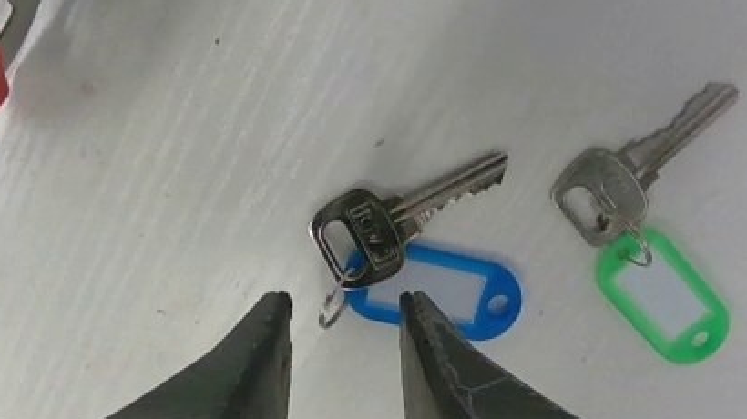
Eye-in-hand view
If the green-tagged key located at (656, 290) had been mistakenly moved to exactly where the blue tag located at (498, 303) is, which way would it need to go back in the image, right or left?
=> right
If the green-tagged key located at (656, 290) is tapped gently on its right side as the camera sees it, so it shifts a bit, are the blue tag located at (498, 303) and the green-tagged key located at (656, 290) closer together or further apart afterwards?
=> closer together
